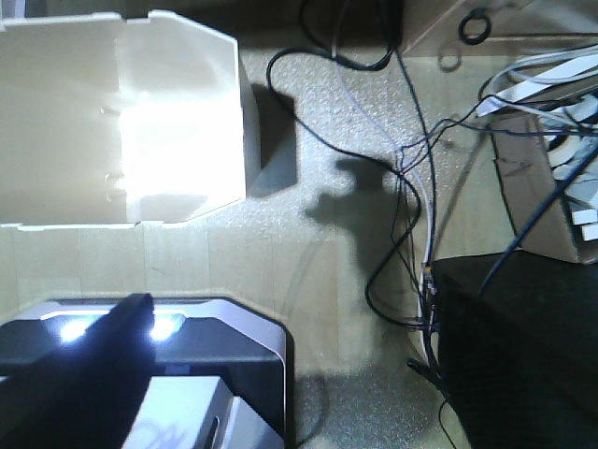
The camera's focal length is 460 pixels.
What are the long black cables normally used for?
They are normally used to carry power or data between devices.
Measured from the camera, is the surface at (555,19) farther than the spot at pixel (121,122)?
No
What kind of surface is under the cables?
A speckled grey and beige floor.
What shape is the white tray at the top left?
It is roughly rectangular with angled corners.
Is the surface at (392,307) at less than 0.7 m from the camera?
No
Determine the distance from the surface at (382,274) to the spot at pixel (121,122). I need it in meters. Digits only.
0.535
